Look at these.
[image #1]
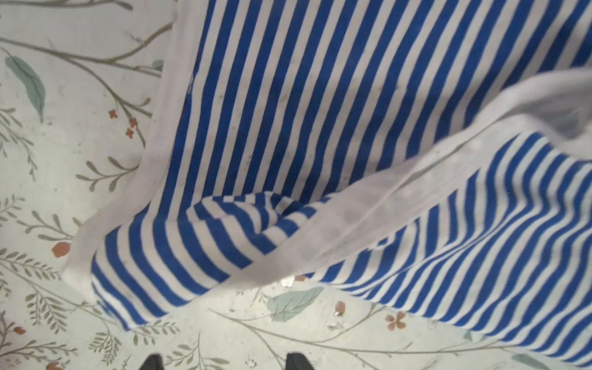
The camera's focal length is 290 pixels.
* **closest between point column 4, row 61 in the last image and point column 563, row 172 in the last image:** point column 4, row 61 in the last image
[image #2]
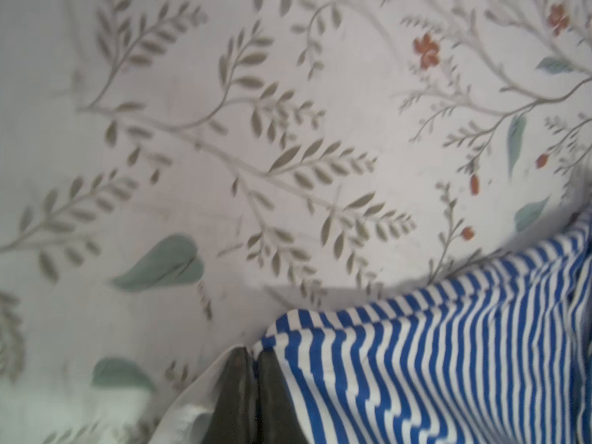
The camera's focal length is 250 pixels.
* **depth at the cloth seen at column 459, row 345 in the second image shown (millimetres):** 139
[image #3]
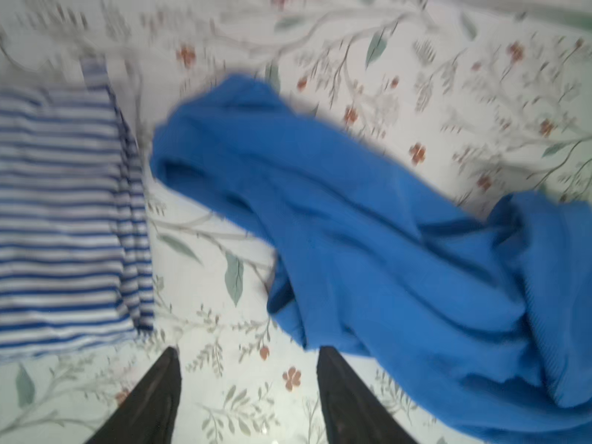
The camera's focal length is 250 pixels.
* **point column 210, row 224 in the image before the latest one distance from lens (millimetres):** 89
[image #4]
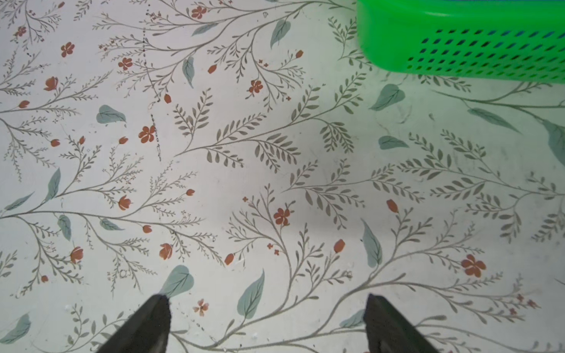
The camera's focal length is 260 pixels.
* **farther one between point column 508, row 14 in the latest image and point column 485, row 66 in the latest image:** point column 485, row 66 in the latest image
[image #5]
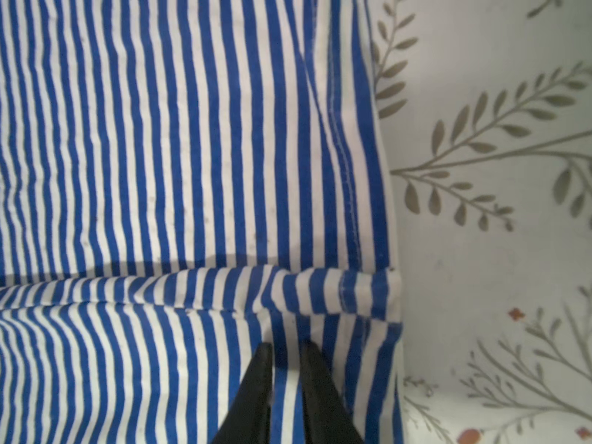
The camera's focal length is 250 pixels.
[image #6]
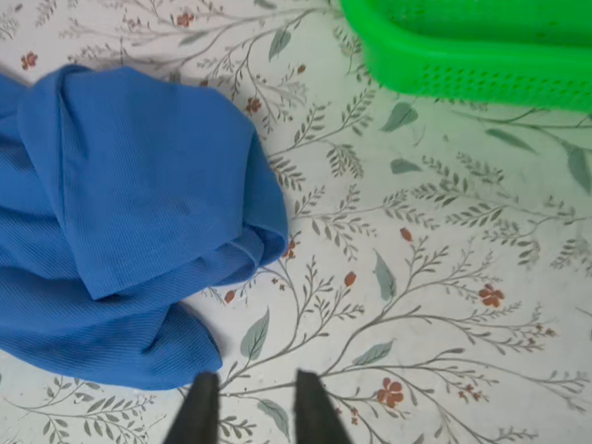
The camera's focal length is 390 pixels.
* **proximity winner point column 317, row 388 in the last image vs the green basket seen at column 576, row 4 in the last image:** point column 317, row 388 in the last image
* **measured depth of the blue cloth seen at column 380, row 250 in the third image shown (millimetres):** 203
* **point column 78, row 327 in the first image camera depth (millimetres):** 141
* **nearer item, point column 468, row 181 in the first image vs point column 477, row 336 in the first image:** point column 468, row 181 in the first image
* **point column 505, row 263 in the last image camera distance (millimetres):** 285
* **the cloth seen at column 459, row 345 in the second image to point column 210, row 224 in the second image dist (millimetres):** 135
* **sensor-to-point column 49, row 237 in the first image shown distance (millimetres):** 127
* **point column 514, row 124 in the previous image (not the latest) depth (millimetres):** 80
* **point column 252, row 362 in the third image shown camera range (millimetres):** 198
